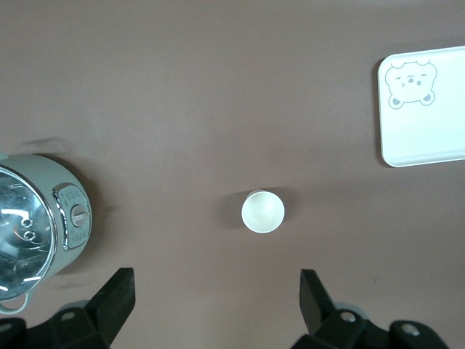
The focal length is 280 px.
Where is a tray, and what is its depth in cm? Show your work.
Position in the image: (420, 83)
Opposite edges: (420, 51), (426, 163)
Apparent span = √((426 - 420)² + (163 - 51)²) = 112 px
True span ≈ 22.2 cm
Distance from the camera = focal length · true span / apparent span = 280 · 22.2 / 112 = 55.5 cm
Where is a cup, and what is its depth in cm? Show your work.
Position in the image: (262, 207)
Opposite edges: (253, 231), (272, 193)
Apparent span = √((272 - 253)² + (231 - 193)²) = 42 px
True span ≈ 7.8 cm
Distance from the camera = focal length · true span / apparent span = 280 · 7.8 / 42 = 52.0 cm
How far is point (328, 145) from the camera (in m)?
0.575
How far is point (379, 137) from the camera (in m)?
0.573
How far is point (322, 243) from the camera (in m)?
0.601
